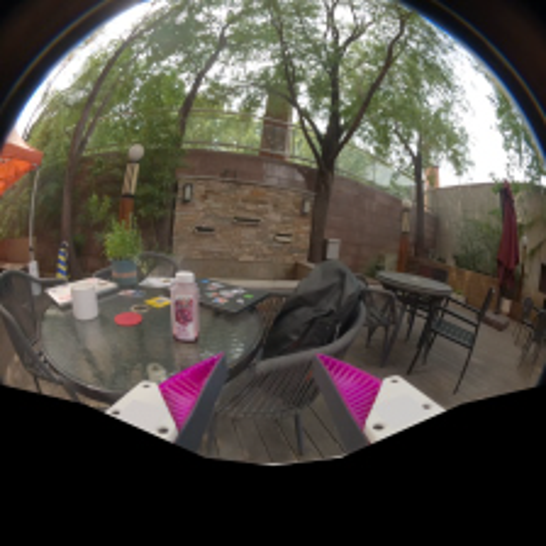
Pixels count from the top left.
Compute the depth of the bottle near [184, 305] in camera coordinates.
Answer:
0.426 m
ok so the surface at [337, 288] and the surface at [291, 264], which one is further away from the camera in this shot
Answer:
The surface at [291, 264]
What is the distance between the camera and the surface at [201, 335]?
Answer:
0.470 m
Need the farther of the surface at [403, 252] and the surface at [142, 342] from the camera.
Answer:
The surface at [403, 252]
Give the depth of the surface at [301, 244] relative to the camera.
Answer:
4.007 m
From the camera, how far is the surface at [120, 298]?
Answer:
0.595 m
